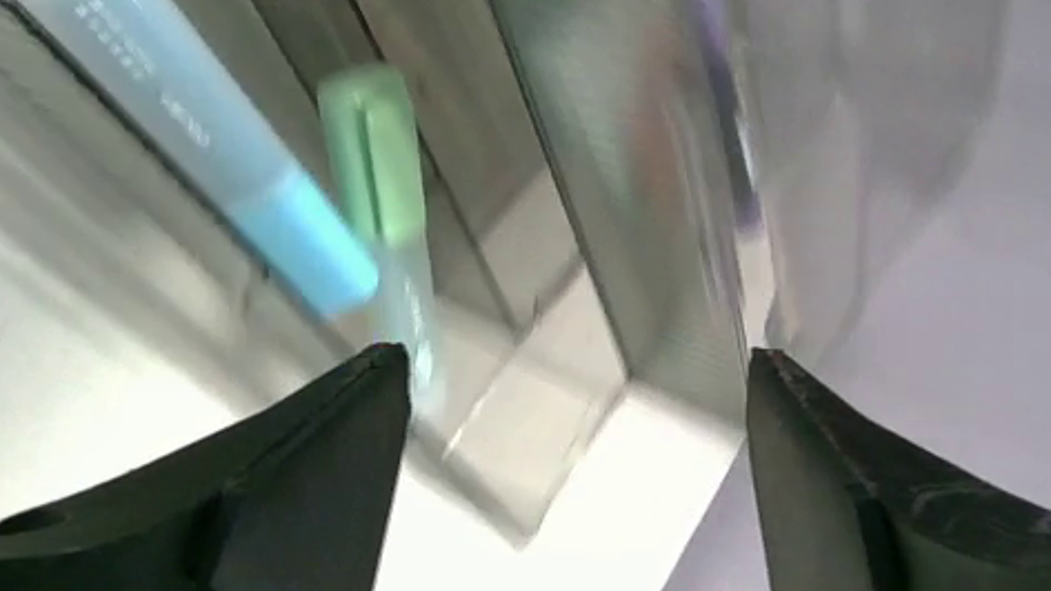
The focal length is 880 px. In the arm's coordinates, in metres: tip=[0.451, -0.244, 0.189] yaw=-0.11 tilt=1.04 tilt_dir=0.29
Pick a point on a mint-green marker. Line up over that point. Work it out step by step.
Mint-green marker: pixel (372, 161)
Where the gripper would land: (46, 152)
Gap right in the picture ≈ 0.043 m
Gap up in the picture ≈ 0.000 m
Picture right, in the arm's axes = (cos(yaw), sin(yaw)) = (cos(-0.11), sin(-0.11)) = (0.994, -0.110)
Picture up, in the arm's axes = (-sin(yaw), cos(yaw)) = (0.110, 0.994)
Move = gap right × picture right + gap up × picture up = 0.043 × (0.994, -0.110) + 0.000 × (0.110, 0.994) = (0.043, -0.005) m
Goal = tip + move = (0.451, -0.244) + (0.043, -0.005) = (0.494, -0.249) m
Distance to move = √(0.043² + (-0.005)²) = 0.043 m
Lined up before moving (within 0.02 m)? 0.043 ≥ 0.02, so no
